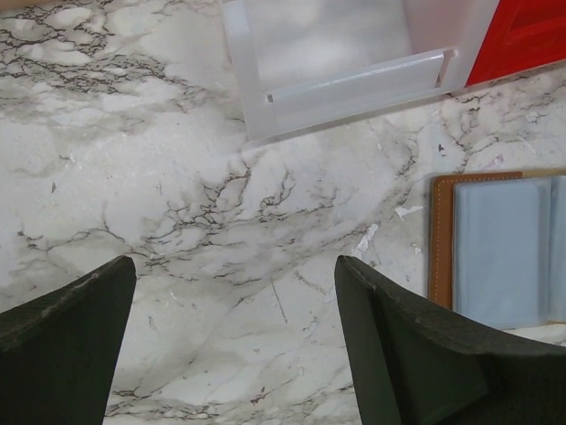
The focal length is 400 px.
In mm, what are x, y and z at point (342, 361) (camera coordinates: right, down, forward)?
(39, 99, 265)

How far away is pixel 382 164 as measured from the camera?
0.251 m

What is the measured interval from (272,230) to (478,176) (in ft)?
0.438

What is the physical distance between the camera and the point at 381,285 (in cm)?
11.1

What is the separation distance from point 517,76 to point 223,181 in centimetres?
19.3

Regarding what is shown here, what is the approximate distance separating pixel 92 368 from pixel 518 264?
252 mm

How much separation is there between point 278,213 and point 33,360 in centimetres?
18.2

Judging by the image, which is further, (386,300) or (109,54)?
(109,54)

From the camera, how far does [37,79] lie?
22.3 cm

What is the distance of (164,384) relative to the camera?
0.254 metres

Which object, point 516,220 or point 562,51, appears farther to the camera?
point 516,220

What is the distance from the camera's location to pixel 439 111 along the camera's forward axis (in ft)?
0.823

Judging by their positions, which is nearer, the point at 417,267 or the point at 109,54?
the point at 109,54

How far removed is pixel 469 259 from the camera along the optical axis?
0.254 metres

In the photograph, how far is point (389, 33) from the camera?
239 millimetres

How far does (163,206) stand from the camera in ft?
0.787

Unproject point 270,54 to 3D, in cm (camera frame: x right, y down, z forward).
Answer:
(-0.8, -9.4, 23.5)

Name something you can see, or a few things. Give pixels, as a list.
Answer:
- clear white bin [339,63]
